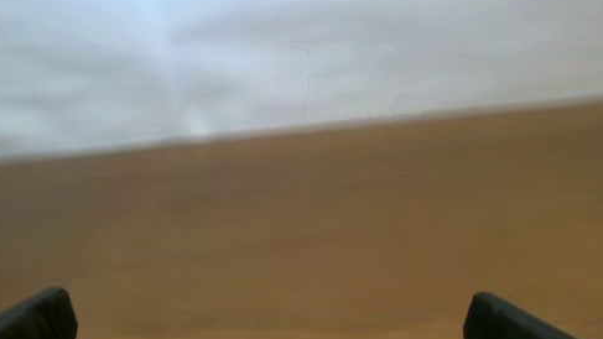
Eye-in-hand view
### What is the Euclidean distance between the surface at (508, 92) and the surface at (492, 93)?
22 millimetres.

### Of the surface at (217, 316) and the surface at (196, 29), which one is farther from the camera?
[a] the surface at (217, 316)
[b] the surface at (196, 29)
b

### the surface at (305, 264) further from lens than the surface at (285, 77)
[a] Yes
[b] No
b

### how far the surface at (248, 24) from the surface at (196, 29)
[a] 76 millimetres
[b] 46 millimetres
a

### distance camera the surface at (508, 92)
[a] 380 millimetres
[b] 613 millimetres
b

